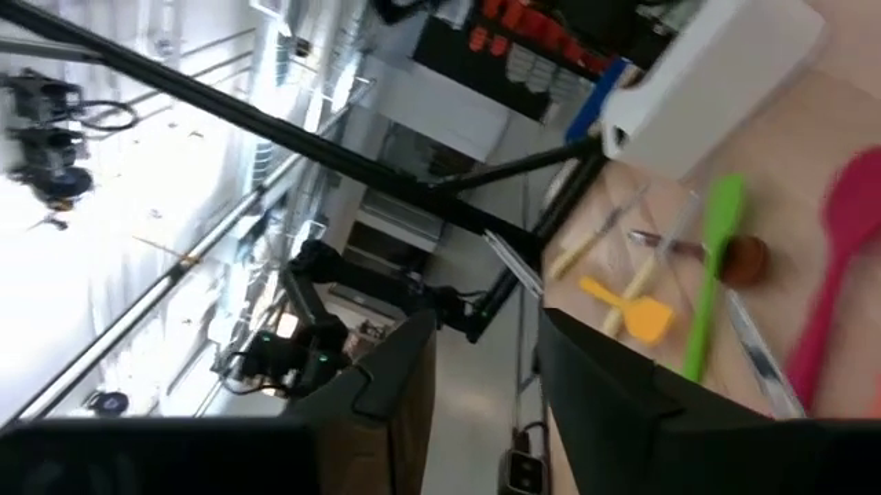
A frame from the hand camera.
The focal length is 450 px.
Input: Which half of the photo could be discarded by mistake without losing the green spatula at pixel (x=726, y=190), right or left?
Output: left
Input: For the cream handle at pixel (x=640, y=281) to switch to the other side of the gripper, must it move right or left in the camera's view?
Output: left
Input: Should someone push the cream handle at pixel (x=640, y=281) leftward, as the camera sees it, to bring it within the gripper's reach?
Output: yes
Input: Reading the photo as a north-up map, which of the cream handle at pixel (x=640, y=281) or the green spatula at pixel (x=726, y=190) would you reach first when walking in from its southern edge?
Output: the cream handle
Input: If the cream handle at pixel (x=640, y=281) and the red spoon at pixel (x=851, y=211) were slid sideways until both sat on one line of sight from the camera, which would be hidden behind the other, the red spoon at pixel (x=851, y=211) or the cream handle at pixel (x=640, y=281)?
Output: the cream handle
